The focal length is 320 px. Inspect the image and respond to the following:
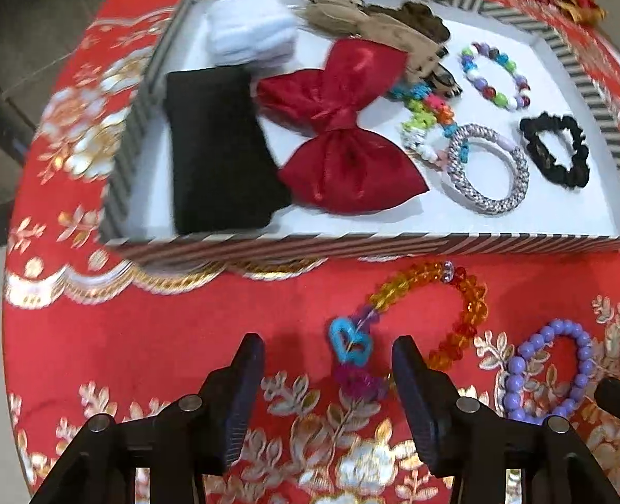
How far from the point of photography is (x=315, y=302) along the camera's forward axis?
144 millimetres

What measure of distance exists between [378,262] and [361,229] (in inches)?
0.70

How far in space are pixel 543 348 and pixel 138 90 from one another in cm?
26.0

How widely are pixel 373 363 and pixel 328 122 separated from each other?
0.12 metres

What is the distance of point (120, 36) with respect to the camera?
0.21m

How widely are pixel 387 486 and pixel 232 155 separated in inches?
6.48

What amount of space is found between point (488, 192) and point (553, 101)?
146 millimetres

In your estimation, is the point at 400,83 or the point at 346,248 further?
the point at 400,83

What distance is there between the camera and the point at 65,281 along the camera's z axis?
14.2 cm

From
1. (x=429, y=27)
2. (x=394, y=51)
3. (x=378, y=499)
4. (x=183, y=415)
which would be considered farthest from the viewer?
(x=429, y=27)

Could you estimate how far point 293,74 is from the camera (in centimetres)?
16.1

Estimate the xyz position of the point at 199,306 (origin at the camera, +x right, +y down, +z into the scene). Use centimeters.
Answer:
(-5.2, 2.5, 14.2)

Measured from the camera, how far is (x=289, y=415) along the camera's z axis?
12.8 centimetres

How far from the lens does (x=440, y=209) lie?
156 mm

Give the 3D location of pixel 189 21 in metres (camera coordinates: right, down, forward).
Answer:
(-0.094, -0.176, 0.186)

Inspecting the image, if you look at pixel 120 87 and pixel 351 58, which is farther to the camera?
pixel 120 87

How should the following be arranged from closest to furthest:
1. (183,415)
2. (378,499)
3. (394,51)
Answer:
1. (183,415)
2. (378,499)
3. (394,51)

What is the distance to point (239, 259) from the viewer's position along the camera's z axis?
0.14 meters

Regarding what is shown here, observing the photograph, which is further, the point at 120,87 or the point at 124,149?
the point at 120,87

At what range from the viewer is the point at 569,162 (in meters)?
0.17

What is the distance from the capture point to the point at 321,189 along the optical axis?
14.2 centimetres

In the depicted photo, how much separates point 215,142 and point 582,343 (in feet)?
0.72

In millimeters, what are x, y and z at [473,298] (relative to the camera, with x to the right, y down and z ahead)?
(79, 22, 140)
